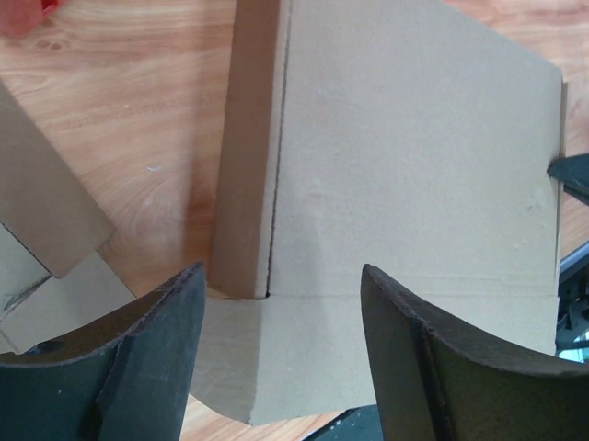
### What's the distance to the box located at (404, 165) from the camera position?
roughly 23.0 cm

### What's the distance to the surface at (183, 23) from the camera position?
roughly 22.7 cm

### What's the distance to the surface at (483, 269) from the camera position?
roughly 26.7 cm

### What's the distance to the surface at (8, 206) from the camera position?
roughly 14.6 cm

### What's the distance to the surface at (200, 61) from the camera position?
roughly 23.1 cm

